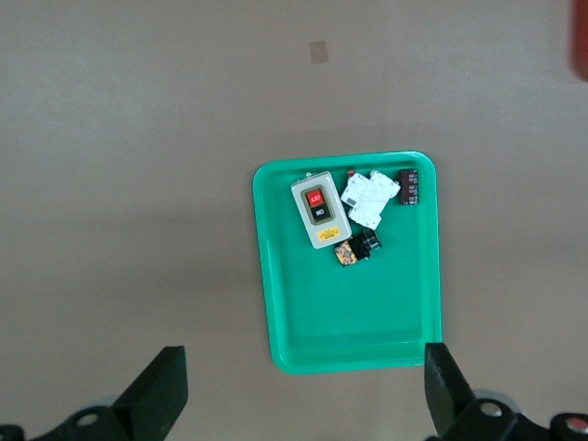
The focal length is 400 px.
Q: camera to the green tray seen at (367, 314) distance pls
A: 63.8 cm
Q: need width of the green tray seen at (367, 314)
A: 26.5 cm
